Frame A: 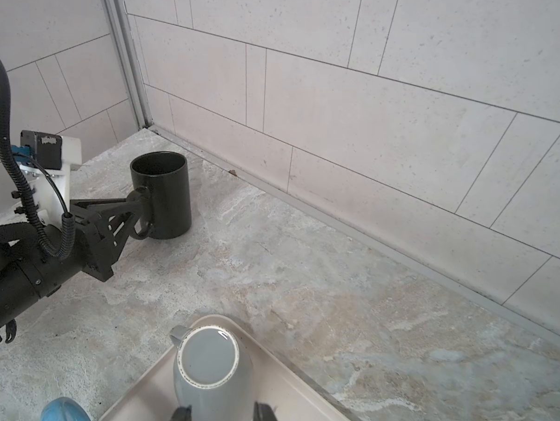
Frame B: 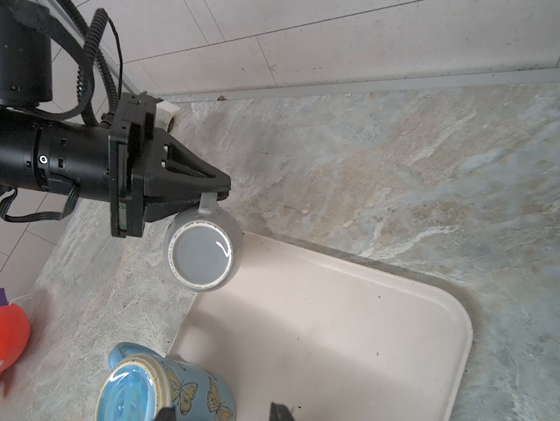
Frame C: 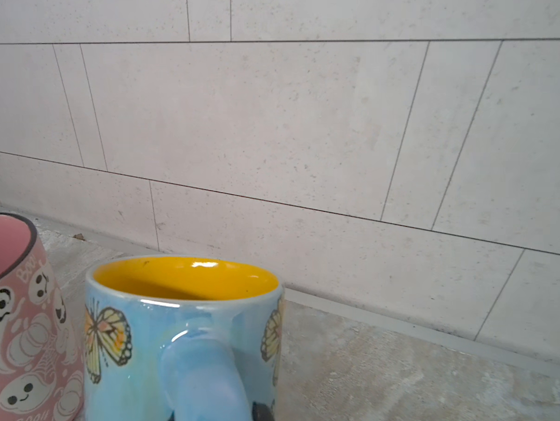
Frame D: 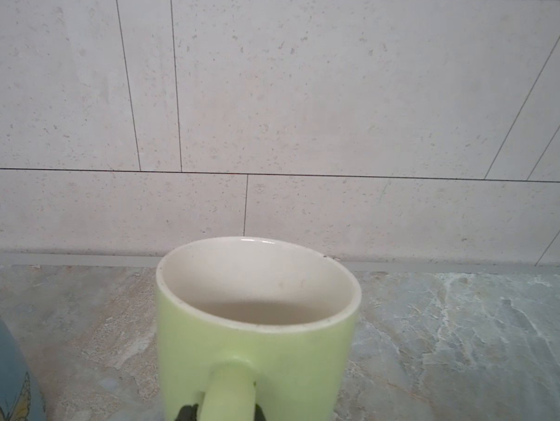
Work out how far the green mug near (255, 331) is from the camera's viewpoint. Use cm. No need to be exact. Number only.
9
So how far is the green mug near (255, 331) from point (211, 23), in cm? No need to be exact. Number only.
22
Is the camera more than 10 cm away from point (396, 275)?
Yes
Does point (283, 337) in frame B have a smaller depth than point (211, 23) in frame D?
No
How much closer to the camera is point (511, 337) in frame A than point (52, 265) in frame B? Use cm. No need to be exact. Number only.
15
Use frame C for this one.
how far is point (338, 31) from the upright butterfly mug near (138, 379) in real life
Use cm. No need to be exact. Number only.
24
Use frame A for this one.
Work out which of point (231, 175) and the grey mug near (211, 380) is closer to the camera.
grey mug near (211, 380)
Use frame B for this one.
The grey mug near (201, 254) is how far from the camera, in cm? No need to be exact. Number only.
25
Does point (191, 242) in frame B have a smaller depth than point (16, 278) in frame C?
No
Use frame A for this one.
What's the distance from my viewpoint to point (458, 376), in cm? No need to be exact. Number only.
36
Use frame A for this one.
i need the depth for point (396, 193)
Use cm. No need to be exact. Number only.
47
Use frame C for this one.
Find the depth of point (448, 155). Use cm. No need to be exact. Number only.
25
